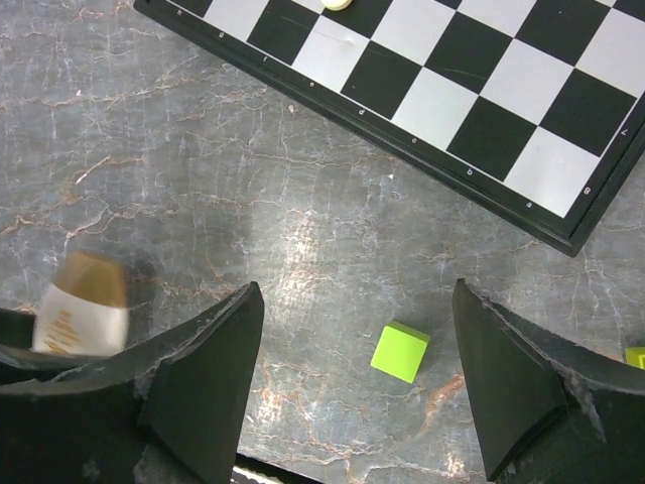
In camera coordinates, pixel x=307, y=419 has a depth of 27 cm.
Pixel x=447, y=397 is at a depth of 25 cm.
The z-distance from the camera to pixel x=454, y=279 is 25 cm.
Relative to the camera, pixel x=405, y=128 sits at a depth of 24 cm.
